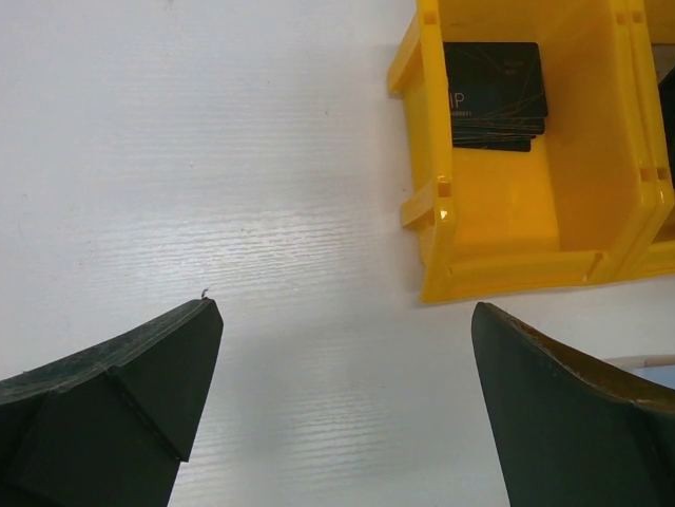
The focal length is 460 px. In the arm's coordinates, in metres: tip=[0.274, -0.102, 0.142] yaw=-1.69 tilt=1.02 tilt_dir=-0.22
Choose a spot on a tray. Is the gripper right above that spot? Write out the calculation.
Tray: at (506, 217)
Where the gripper would land: (317, 311)
Error right in the picture ≈ 0.125 m
Error up in the picture ≈ 0.063 m
Picture right, in the arm's axes = (cos(yaw), sin(yaw)) = (cos(-1.69), sin(-1.69)) = (-0.119, -0.993)
Picture up, in the arm's axes = (-sin(yaw), cos(yaw)) = (0.993, -0.119)
Move = error right · picture right + error up · picture up = 0.125 · (-0.119, -0.993) + 0.063 · (0.993, -0.119) = (0.048, -0.132) m
Target = tip + move = (0.274, -0.102) + (0.048, -0.132) = (0.322, -0.234) m
Length of the move = √(0.048² + (-0.132)²) = 0.140 m
Lined up (within 0.02 m)? 0.140 ≥ 0.02, so no
